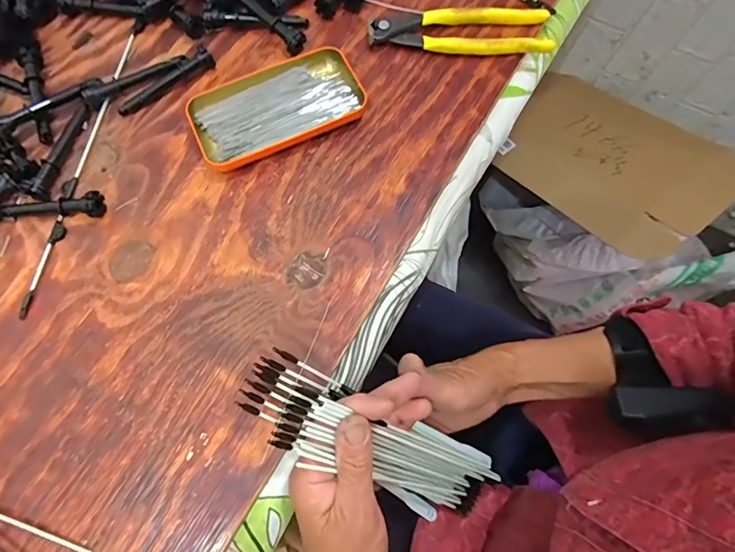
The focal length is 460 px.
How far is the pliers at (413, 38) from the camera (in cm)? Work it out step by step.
Edge pixels: (369, 42), (555, 42)
Real size across the line of sight ≈ 17.0 cm
Apparent size = 555 − 369 = 186 px
Depth = focal length × real size ÷ apparent size = 460 × 17.0 ÷ 186 = 42.0 cm
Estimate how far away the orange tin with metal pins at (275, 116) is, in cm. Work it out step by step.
Edge pixels: (195, 141), (355, 76)
Real size across the line of sight ≈ 14.6 cm
Apparent size = √((355 − 195)² + (141 − 76)²) = 173 px
Depth = focal length × real size ÷ apparent size = 460 × 14.6 ÷ 173 = 38.8 cm
